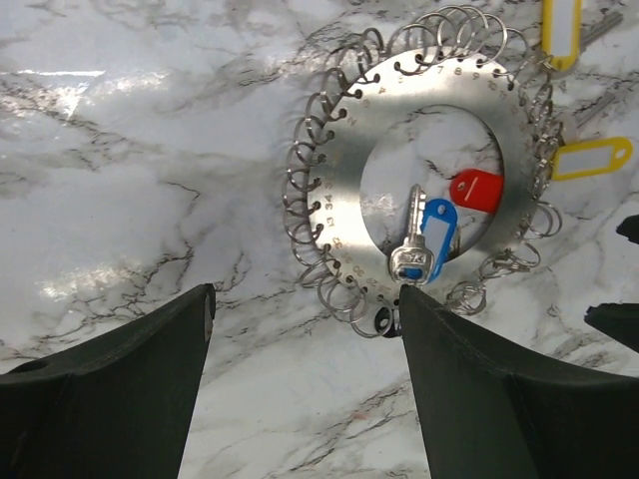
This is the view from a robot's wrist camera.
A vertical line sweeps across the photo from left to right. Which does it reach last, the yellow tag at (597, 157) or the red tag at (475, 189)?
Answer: The yellow tag.
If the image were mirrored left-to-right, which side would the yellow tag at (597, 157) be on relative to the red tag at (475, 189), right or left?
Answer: Left.
